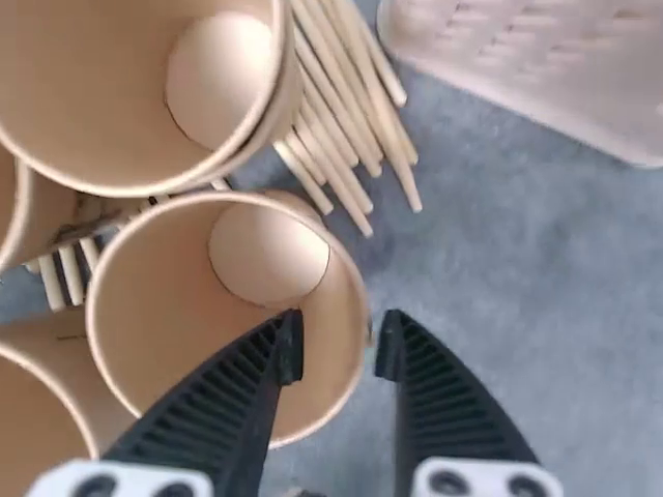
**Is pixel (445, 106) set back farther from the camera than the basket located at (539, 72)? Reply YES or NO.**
YES

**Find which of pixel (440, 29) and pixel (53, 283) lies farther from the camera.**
I think pixel (53, 283).

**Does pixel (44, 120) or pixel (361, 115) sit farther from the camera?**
It would be pixel (361, 115).

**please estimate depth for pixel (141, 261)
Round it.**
Roughly 15 centimetres from the viewpoint.

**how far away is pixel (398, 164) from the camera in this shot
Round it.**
I'd estimate 21 centimetres.

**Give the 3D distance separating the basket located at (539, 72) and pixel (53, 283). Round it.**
The distance is about 22 centimetres.

